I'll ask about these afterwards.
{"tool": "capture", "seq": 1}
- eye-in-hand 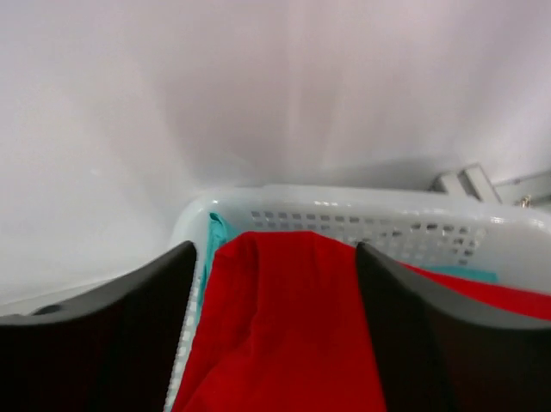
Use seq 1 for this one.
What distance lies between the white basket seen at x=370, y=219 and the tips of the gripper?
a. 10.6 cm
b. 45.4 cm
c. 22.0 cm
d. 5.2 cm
a. 10.6 cm
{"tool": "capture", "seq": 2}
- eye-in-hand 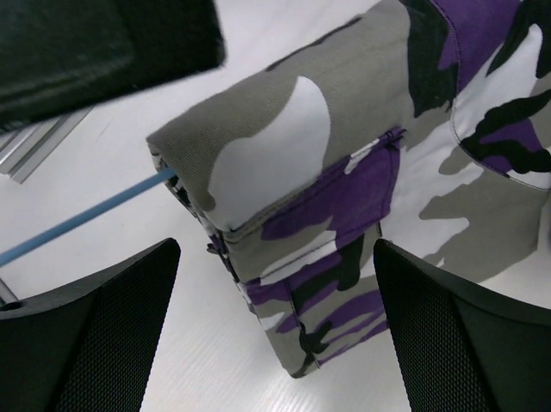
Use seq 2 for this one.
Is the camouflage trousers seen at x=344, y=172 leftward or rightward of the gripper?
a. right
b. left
a. right
